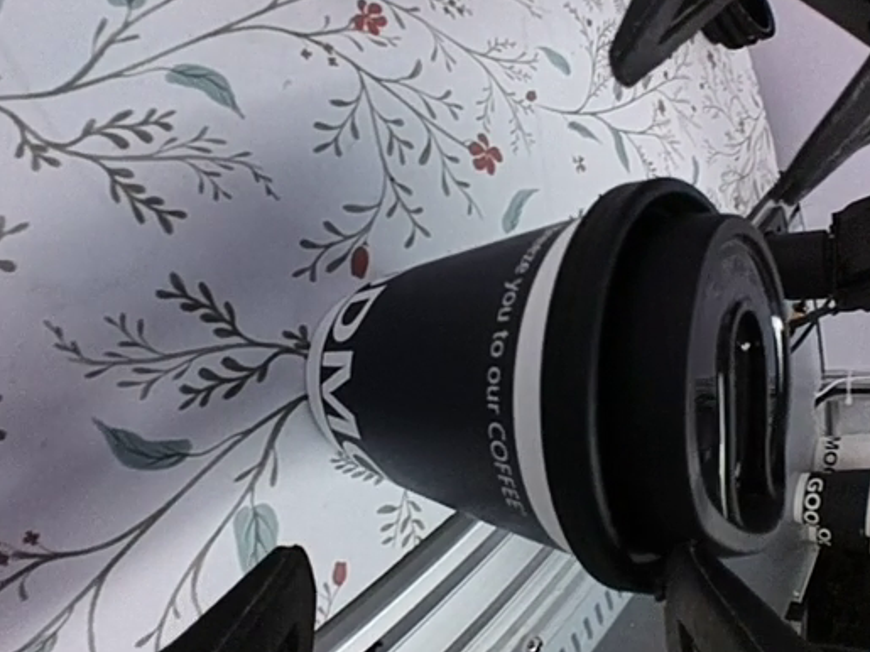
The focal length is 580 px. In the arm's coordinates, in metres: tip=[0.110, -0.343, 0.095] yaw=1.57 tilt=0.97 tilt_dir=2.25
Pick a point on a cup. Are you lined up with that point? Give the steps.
Cup: pixel (570, 380)
Going straight down, the gripper lands at: (259, 483)
Error right in the image ≈ 0.003 m
Error up in the image ≈ 0.037 m
Image right, in the arm's axes = (cos(yaw), sin(yaw)) = (cos(1.57), sin(1.57)) = (0.001, 1.000)
Image up, in the arm's axes = (-sin(yaw), cos(yaw)) = (-1.000, 0.001)
Move = error right · image right + error up · image up = 0.003 · (0.001, 1.000) + 0.037 · (-1.000, 0.001) = (-0.037, 0.003) m
New position = tip + move = (0.110, -0.343) + (-0.037, 0.003) = (0.073, -0.340) m
Length of the move = √((-0.037)² + 0.003²) = 0.037 m
Lined up (within 0.02 m)? 0.037 ≥ 0.02, so no
